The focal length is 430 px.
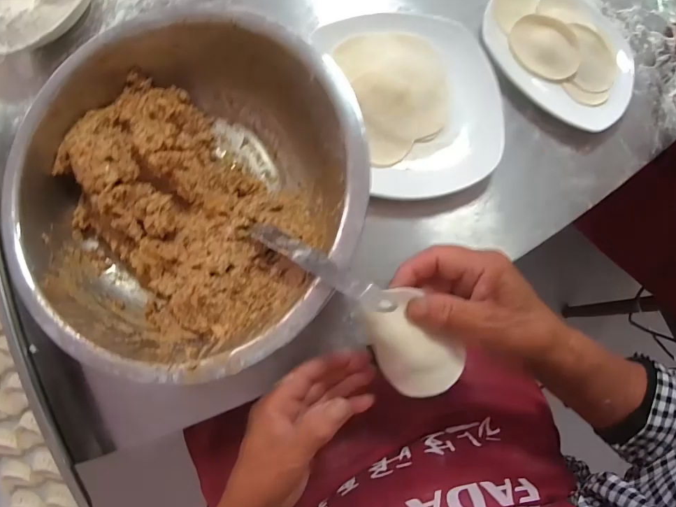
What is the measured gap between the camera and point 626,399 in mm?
248

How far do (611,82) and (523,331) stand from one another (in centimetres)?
30.5

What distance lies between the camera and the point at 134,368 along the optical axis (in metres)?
0.253

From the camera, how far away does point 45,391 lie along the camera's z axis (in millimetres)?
324

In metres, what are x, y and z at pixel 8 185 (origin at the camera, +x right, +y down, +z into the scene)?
(-0.259, -0.047, 0.263)

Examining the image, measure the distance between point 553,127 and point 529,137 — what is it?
0.032 m

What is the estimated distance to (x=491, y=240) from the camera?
36.0 centimetres

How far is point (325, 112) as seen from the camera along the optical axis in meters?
0.293

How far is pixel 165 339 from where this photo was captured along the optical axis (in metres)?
0.297

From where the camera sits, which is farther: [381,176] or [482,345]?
[381,176]

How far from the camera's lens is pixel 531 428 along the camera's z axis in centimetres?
36.7

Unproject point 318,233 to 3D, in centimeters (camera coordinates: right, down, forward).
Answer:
(-1.4, -1.5, 31.2)

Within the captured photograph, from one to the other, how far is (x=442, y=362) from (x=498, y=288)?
2.28 inches

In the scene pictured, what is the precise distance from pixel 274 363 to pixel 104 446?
0.194 metres

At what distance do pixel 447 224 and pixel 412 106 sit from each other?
10.3cm

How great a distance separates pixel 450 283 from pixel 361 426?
16.7 cm

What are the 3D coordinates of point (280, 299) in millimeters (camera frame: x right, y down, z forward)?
(-39, 32, 292)

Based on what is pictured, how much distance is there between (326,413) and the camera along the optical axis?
255mm

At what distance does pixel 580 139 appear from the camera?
364 millimetres
